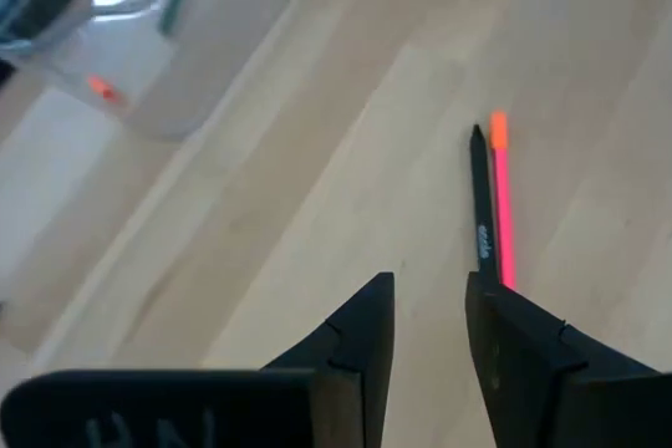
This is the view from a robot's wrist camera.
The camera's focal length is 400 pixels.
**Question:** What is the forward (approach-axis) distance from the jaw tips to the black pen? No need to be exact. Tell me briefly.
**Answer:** Roughly 149 mm ahead of the tips.

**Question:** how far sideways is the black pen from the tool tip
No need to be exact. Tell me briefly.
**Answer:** Close to 42 mm right.

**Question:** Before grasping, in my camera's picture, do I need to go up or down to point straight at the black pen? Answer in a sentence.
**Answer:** Go up.

